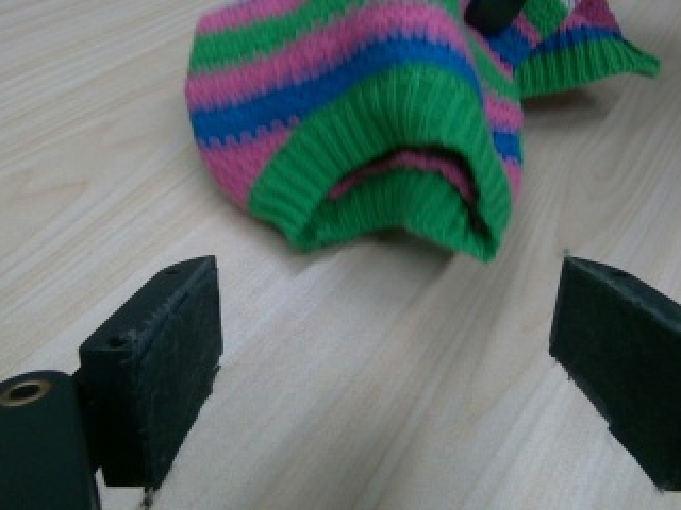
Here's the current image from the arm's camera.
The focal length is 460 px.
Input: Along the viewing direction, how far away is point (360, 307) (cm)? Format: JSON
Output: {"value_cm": 16.4}
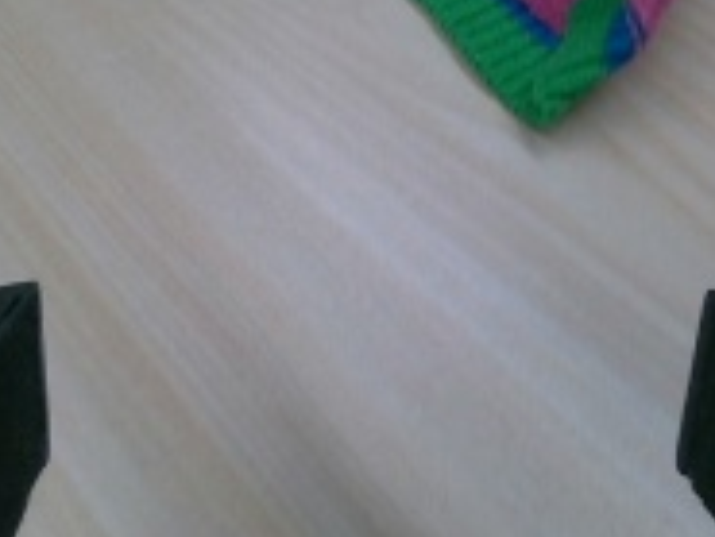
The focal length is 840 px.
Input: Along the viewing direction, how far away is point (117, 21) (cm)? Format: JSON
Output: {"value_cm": 22.5}
